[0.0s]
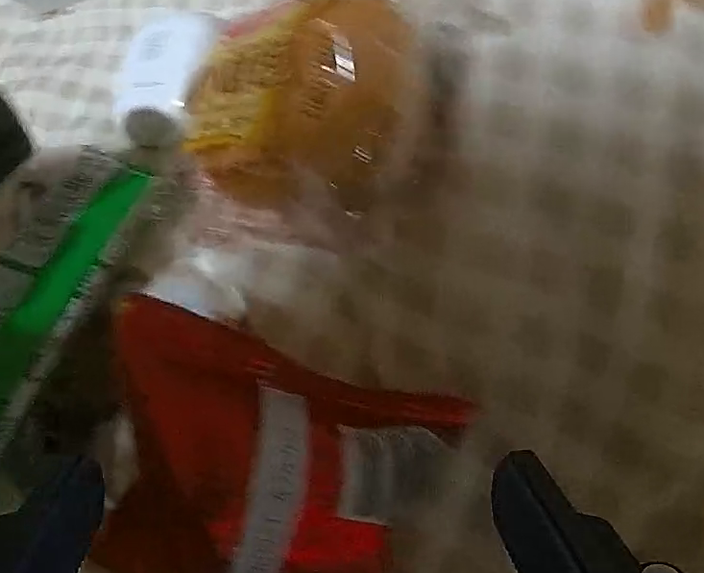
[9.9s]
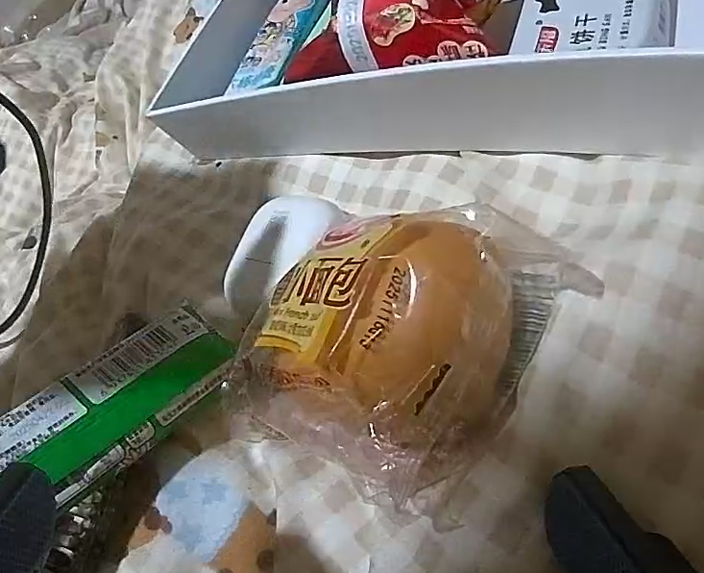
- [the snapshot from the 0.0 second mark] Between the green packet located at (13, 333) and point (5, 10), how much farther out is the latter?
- 4.0 in
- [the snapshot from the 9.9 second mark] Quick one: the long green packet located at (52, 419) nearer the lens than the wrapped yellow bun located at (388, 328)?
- no
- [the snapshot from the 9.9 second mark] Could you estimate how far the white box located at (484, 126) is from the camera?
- 6.6 in
